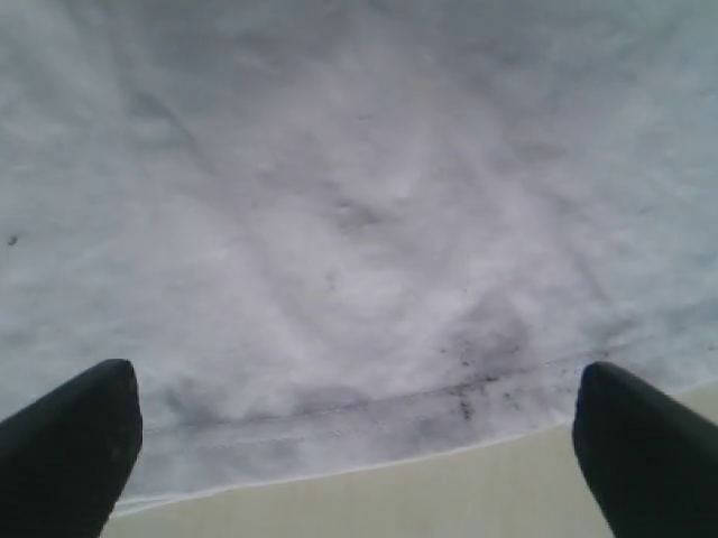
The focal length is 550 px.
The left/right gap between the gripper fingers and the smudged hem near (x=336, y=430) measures 0.6 centimetres left.
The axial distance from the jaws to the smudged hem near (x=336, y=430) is 5.7 centimetres.
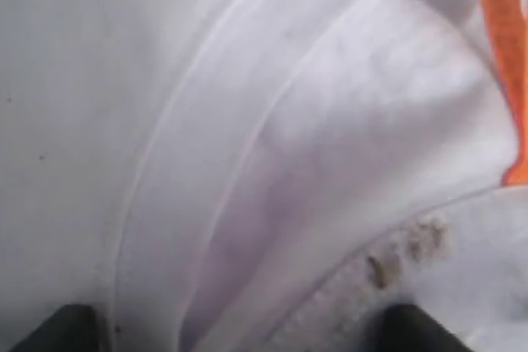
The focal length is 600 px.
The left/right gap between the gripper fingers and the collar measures 0.8 centimetres right.
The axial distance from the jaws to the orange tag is 1.2 centimetres.
